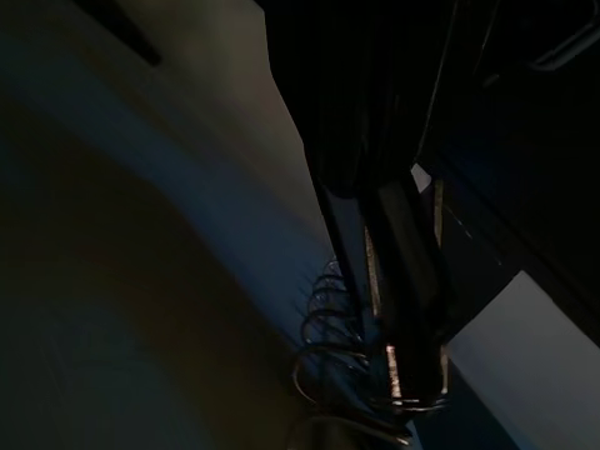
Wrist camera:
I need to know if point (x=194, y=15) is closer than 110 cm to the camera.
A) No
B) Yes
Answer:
B
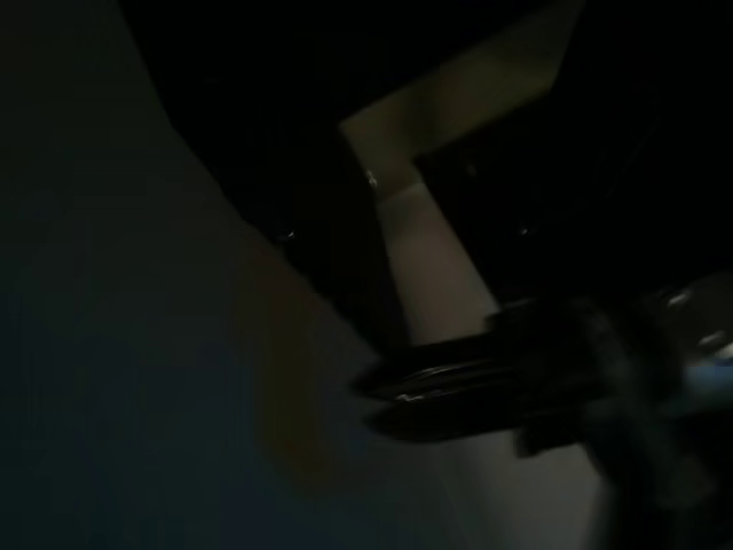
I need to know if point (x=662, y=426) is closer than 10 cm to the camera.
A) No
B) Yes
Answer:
A
